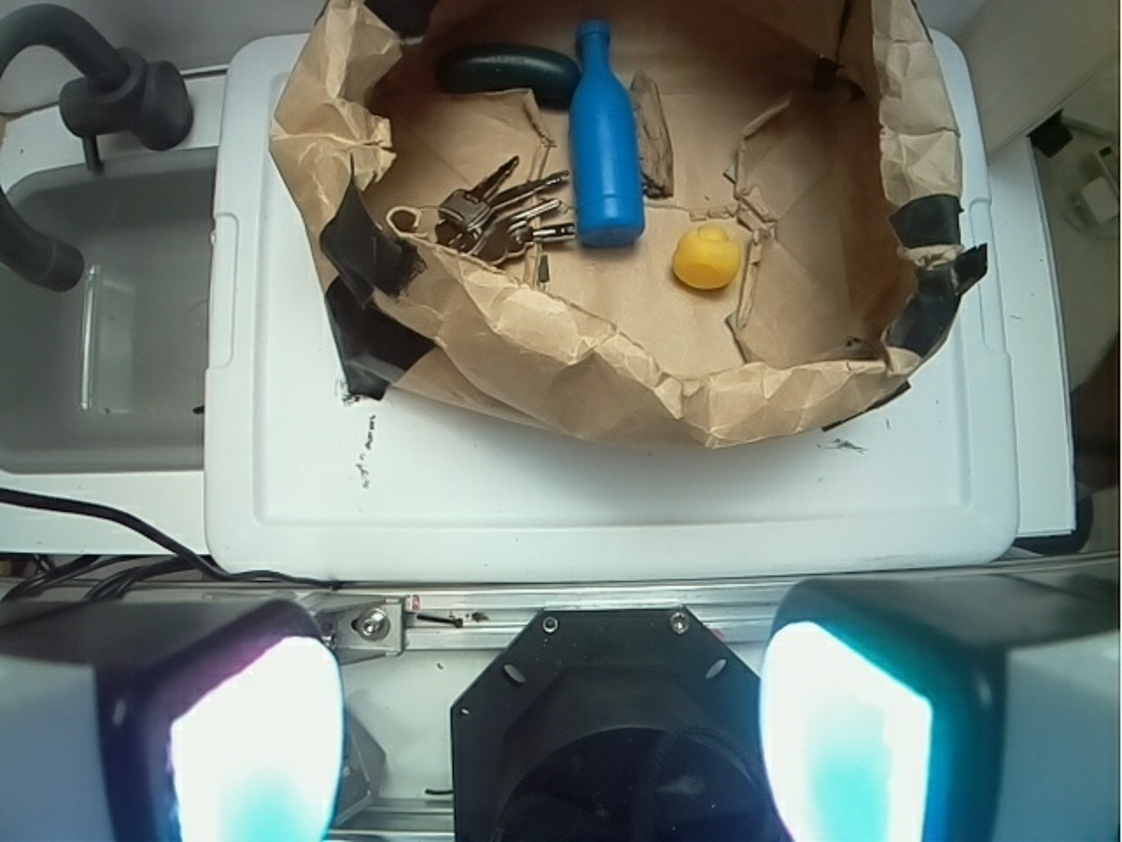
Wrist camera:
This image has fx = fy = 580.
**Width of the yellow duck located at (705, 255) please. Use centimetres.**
About 3.4 cm

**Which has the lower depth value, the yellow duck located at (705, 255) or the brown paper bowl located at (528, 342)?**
The brown paper bowl

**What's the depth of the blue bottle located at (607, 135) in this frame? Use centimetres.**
About 27.2 cm

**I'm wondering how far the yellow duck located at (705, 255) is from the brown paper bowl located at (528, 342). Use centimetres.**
About 13.9 cm

